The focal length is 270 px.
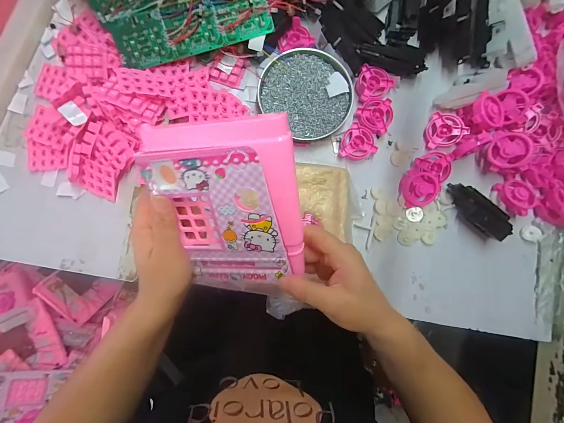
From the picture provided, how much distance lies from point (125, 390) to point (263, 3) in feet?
1.61

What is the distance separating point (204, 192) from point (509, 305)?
46.7 cm

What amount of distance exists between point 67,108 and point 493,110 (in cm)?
57.3

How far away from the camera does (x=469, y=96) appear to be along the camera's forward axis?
394 millimetres

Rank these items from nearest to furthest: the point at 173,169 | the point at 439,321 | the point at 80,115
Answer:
the point at 173,169
the point at 80,115
the point at 439,321

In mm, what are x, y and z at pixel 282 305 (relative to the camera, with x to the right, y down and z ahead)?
(1, 127, 360)

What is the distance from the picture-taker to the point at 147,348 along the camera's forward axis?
0.880 ft

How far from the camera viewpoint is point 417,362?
28.1cm

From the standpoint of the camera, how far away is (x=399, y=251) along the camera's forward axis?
39.5 centimetres

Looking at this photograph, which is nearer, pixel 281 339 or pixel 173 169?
pixel 173 169

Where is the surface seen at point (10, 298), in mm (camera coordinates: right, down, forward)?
(-639, 206, 627)

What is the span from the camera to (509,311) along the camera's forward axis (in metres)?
0.40

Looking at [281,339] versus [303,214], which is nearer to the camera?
[303,214]

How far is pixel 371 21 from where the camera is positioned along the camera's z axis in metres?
0.40

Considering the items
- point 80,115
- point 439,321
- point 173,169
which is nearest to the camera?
point 173,169

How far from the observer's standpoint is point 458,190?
0.39 meters

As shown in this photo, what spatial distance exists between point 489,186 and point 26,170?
695 mm

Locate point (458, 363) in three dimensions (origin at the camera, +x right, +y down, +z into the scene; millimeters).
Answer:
(572, 494, 862)

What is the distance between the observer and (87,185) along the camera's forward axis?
0.38 m

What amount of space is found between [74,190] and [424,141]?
524 millimetres

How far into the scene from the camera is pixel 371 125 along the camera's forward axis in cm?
40.0

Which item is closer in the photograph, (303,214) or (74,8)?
(303,214)

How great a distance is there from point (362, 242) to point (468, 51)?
1.035 ft
